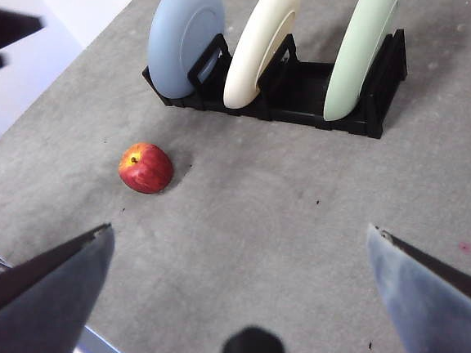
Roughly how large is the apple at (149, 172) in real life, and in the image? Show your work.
Actual size ≈ 7.7 cm
Edge pixels: (126, 150), (164, 187)
Size in pixels = sqrt((164 - 126)^2 + (187 - 150)^2) = 53 px
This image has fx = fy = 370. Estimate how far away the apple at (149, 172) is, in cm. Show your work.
Depth = focal length * actual size / size in pixels = 370 * 7.7 / 53 = 53.8 cm
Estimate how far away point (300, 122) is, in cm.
52.8
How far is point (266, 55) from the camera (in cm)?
47.2
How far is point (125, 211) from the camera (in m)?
0.559
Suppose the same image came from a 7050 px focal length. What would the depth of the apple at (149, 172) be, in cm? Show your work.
Depth = focal length * actual size / size in pixels = 7050 * 7.7 / 53 = 1024.2 cm
